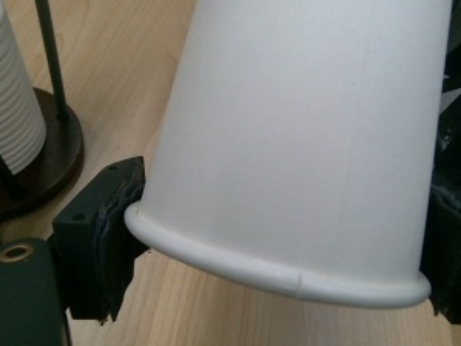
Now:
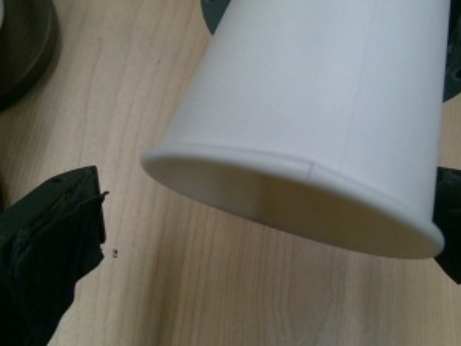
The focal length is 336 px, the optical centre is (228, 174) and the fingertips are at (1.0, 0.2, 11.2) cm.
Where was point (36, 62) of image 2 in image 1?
[62, 177]
